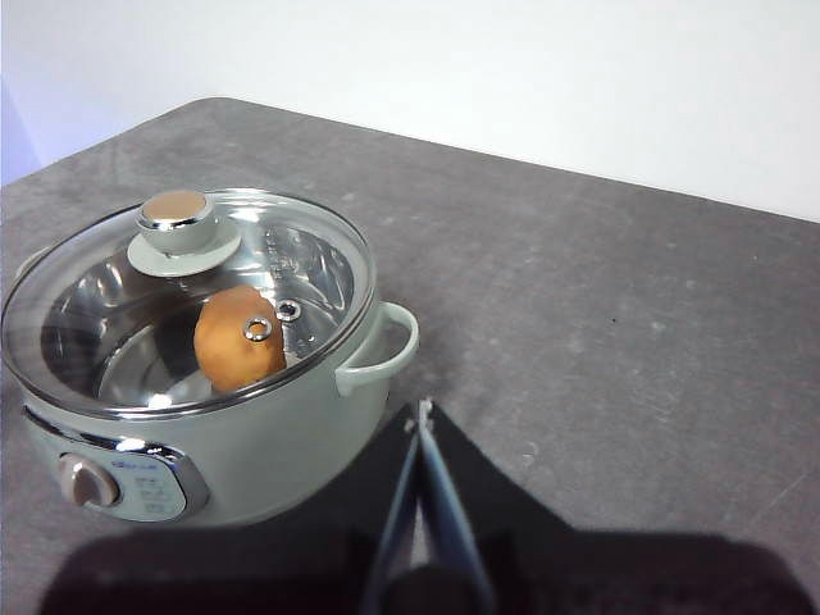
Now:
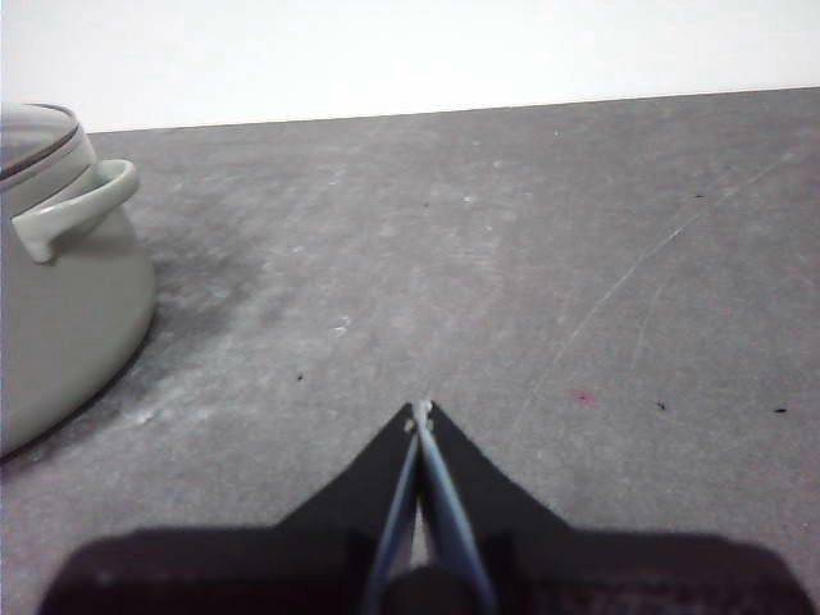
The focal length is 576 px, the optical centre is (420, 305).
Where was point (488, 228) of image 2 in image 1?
[672, 374]
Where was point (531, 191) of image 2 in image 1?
[719, 336]
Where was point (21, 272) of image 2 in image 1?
[329, 404]
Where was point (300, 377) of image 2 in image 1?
hidden
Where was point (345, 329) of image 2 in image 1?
[532, 459]
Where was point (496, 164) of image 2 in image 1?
[688, 285]
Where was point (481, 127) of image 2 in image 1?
[678, 222]
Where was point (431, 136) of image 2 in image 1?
[626, 220]
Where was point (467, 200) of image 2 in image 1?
[654, 327]
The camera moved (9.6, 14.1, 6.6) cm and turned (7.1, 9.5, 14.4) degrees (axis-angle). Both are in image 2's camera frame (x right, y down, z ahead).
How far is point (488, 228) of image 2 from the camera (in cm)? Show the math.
Match in image 1: (672, 374)
Lens distortion: small
Corrected for the turn = (672, 374) rotated by (-7.1, -9.5, -14.4) degrees = (586, 390)
Parallax in y = 390 - 228 = 162 px
Pixels from centre = 390 - 305 = 85 px
Depth = (focal length * move down - pixels from centre * move ahead) / parallax = (576 * 14.1 - 85 * 6.6) / 162 = (8121.6 - 561) / 162 = 7560.6 / 162 = 46.7 cm
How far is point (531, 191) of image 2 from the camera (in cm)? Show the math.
Match in image 1: (719, 336)
Lens distortion: small
Corrected for the turn = (719, 336) rotated by (-7.1, -9.5, -14.4) degrees = (616, 343)
Parallax in y = 343 - 191 = 152 px
Pixels from centre = 343 - 305 = 38 px
Depth = (focal length * move down - pixels from centre * move ahead) / parallax = (576 * 14.1 - 38 * 6.6) / 152 = (8121.6 - 250.8) / 152 = 7870.8 / 152 = 51.8 cm
